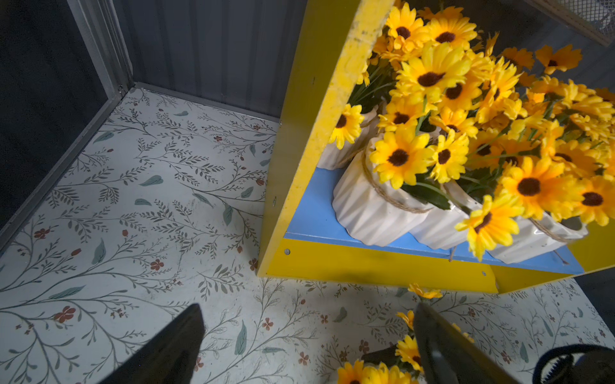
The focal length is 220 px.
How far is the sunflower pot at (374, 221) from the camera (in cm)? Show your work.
Actual size ≈ 8.5 cm
Opposite edges: (350, 163), (401, 235)
Size in pixels = √((401 − 350)² + (235 − 163)²) = 88 px
Distance = focal length × actual size ÷ size in pixels = 220 × 8.5 ÷ 88 = 21.2 cm
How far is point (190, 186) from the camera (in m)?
0.365
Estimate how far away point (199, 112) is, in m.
0.464
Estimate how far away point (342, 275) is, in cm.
35.8
